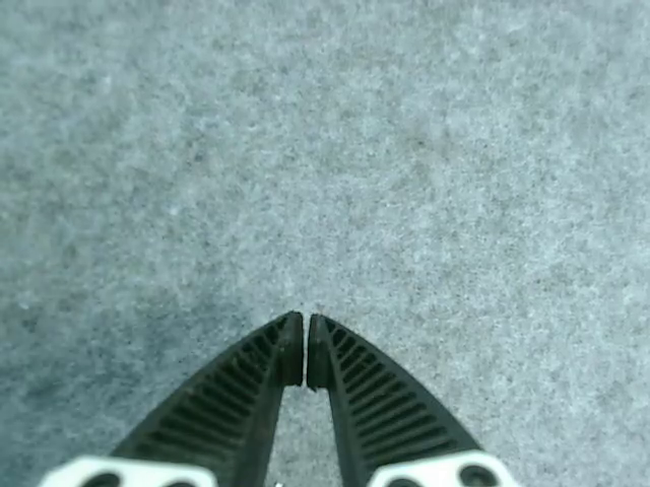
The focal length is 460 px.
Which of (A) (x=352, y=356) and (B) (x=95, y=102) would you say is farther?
(B) (x=95, y=102)

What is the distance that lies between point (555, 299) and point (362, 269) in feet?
0.262

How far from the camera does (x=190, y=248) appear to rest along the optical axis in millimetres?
160

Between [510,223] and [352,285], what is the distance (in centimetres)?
7.1

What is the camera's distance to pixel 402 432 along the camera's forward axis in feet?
0.285

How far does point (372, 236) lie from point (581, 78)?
130 mm

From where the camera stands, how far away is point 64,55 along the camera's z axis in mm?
168

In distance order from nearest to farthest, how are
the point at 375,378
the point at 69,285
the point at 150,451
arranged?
the point at 150,451, the point at 375,378, the point at 69,285

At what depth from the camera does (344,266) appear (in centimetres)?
16.9

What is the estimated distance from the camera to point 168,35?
0.178 metres

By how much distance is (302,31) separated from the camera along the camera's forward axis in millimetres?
189

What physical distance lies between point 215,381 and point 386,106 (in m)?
0.133

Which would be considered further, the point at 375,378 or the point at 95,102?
the point at 95,102

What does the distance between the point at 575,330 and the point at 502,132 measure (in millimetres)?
87

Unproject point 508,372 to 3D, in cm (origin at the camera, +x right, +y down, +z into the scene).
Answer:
(6.3, 4.9, 17.2)

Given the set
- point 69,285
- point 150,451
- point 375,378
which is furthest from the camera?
point 69,285

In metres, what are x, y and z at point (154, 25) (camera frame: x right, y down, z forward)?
(-0.072, -0.084, 0.177)

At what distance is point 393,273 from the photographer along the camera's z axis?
172mm

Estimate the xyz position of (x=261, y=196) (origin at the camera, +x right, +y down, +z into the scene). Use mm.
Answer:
(-29, -17, 169)

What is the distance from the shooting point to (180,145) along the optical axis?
0.168 metres

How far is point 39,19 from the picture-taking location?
0.170 metres

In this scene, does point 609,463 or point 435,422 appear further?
point 609,463

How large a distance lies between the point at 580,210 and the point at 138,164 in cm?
17.7
